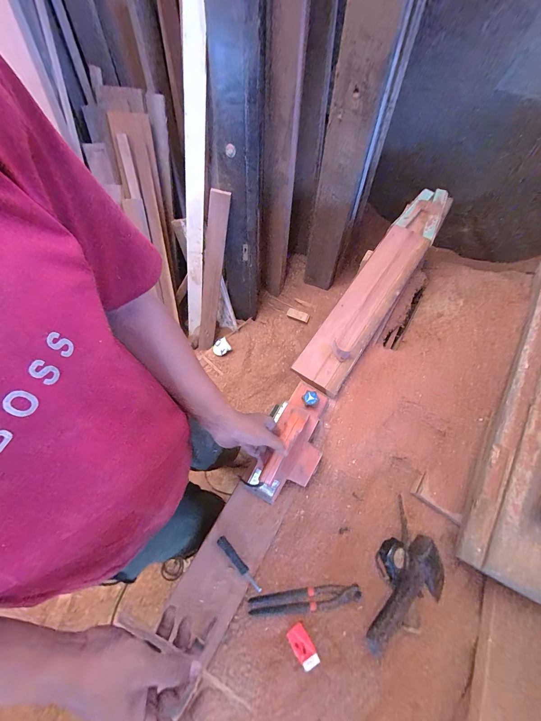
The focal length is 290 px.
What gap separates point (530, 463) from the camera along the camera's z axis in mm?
524

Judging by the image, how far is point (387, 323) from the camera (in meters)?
0.91

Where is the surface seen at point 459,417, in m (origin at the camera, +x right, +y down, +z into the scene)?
(0.436, 0.130, 0.673)

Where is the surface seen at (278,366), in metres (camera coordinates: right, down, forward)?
(0.043, 0.030, 1.575)

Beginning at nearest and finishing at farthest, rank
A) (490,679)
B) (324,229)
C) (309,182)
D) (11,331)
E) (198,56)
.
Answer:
(11,331)
(490,679)
(198,56)
(309,182)
(324,229)

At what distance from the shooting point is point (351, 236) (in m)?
1.52

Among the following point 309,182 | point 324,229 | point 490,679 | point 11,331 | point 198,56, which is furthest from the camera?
point 324,229

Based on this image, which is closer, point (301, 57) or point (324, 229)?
point (301, 57)

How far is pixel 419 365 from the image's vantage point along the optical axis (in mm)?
755

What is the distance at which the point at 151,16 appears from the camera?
1076 mm

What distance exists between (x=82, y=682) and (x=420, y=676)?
630mm

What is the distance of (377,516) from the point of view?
676mm

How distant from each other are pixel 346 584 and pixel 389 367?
504 mm

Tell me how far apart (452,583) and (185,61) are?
61.07 inches

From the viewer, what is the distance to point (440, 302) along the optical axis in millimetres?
953

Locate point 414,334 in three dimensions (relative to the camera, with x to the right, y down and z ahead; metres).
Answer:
(0.470, -0.086, 0.956)

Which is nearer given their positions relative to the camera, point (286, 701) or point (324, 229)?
point (286, 701)

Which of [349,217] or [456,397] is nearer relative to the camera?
[456,397]

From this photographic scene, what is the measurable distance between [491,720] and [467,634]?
0.355ft

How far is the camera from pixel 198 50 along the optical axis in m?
0.86

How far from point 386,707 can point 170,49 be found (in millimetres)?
1991

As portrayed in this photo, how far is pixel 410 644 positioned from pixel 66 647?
0.63 m

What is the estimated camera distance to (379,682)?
1.857ft
